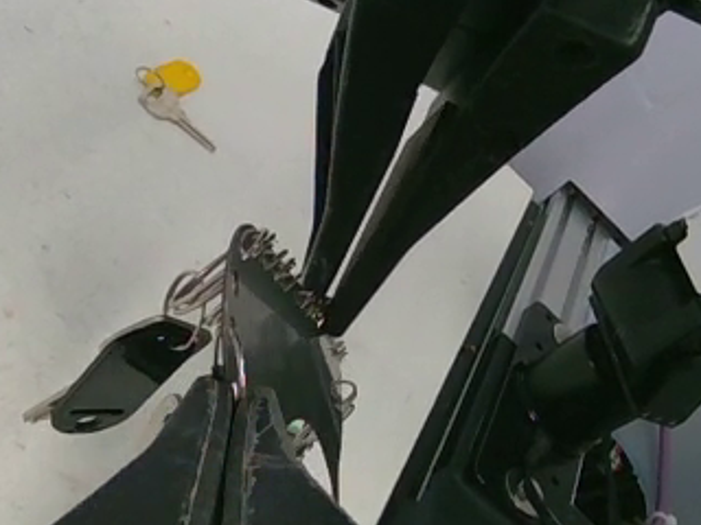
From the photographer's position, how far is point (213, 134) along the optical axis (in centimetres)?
52.0

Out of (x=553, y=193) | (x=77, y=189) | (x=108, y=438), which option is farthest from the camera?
(x=553, y=193)

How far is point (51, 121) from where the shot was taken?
43.8cm

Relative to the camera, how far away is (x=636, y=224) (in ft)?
2.65

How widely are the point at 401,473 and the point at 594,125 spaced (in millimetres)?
436

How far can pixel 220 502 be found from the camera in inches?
3.55

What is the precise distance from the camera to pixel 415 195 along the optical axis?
0.21 meters

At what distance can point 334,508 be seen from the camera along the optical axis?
0.297ft

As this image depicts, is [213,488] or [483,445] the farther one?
[483,445]

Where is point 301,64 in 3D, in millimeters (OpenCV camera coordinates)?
(-37, -145, 638)

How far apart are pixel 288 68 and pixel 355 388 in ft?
0.87

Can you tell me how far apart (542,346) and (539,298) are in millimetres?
73

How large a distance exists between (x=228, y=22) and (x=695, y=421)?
475mm

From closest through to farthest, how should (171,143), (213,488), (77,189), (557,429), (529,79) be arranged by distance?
(213,488), (529,79), (77,189), (171,143), (557,429)

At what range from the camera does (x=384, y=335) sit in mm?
513

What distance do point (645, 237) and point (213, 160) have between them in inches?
9.70

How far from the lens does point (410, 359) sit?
20.32 inches

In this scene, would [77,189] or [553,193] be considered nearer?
[77,189]

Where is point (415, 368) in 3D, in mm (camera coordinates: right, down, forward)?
(37, 63, 513)

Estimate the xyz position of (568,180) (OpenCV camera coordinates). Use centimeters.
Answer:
(19.6, -7.4, 81.0)

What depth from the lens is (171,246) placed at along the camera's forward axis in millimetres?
442

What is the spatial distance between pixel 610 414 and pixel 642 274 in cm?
8.8
